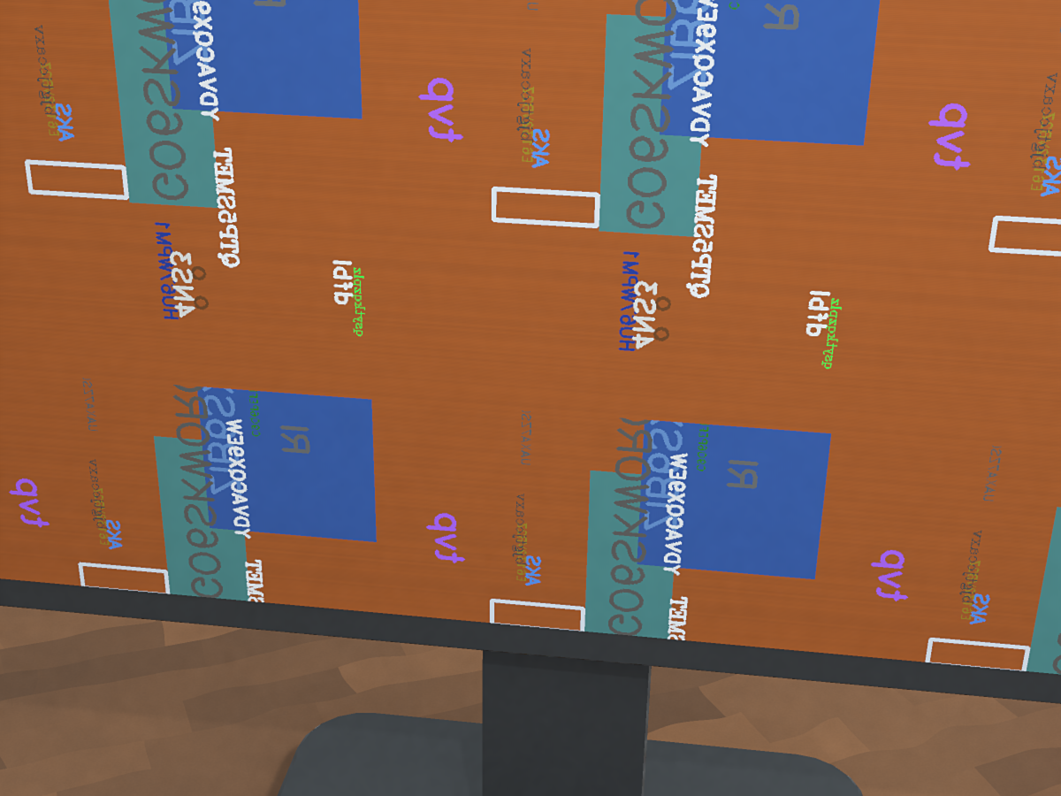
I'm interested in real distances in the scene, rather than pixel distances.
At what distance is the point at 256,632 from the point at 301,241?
0.30 metres

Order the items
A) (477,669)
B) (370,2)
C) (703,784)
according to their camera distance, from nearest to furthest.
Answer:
(370,2) < (703,784) < (477,669)

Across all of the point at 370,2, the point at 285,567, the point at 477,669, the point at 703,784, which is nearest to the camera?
the point at 370,2

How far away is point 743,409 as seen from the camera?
1.485ft

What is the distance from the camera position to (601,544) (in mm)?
479

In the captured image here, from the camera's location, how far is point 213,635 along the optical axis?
27.34 inches

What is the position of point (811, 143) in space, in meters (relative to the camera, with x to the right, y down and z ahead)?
(0.075, -0.068, 0.416)

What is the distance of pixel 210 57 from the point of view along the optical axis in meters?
0.43

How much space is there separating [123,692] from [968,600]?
1.186 ft

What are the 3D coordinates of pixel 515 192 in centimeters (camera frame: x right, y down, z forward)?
(-0.4, -5.7, 43.3)

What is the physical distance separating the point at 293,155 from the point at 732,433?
0.15m

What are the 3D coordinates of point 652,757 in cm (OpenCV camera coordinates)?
(4.8, 14.0, 60.8)

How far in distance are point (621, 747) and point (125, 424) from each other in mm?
195

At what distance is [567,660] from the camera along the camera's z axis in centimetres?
51.2

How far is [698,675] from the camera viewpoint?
0.67 m

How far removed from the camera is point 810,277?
0.43 m

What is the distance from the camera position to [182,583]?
507 mm

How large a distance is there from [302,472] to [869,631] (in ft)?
0.59

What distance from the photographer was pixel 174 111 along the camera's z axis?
1.432 ft

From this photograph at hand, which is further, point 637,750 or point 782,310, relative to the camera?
point 637,750

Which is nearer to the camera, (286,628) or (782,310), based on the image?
(782,310)

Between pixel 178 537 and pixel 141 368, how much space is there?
60 millimetres
